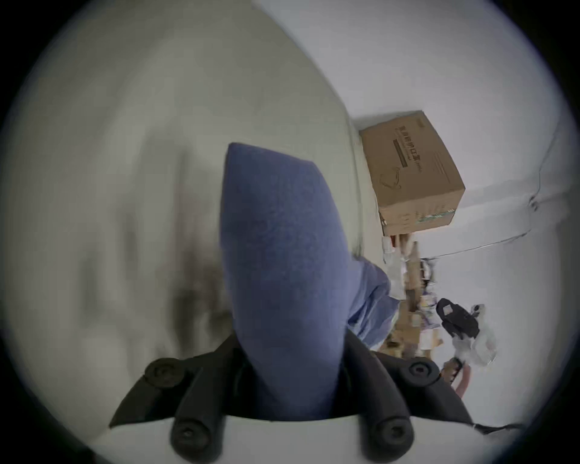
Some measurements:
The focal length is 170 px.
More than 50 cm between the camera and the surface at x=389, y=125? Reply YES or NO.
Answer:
YES
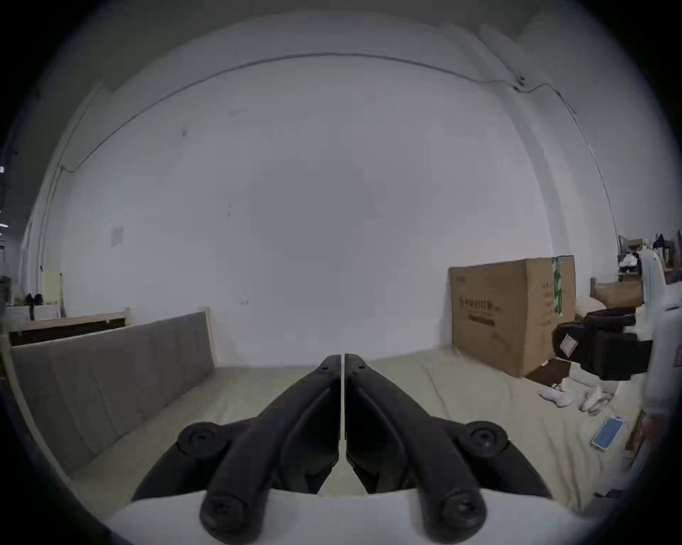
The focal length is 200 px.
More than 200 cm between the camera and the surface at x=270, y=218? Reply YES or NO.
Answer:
NO
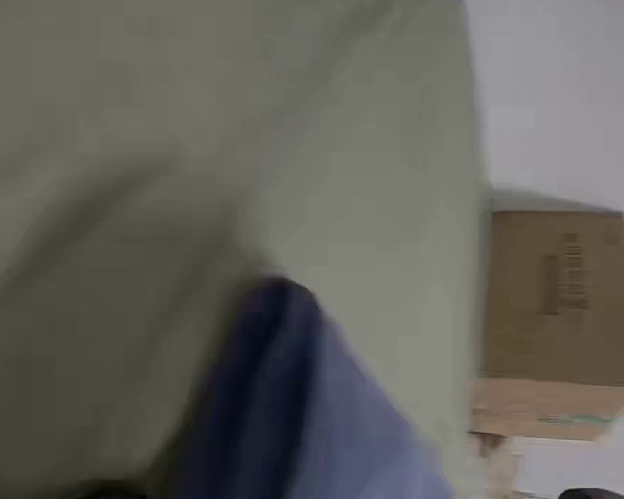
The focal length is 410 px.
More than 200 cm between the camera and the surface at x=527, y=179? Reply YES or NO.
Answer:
NO
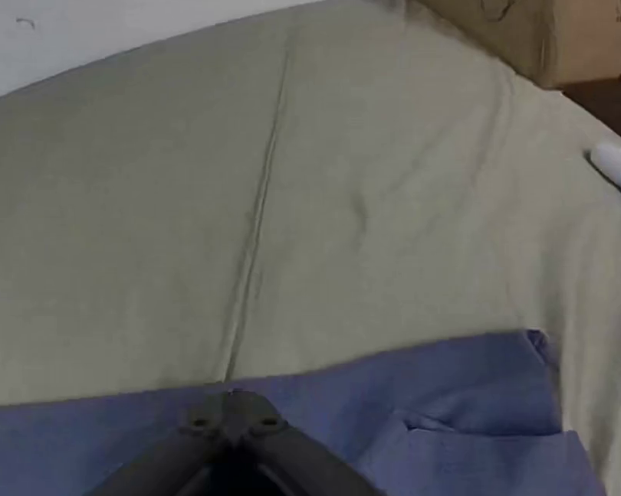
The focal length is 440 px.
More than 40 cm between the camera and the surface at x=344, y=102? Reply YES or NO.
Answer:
YES
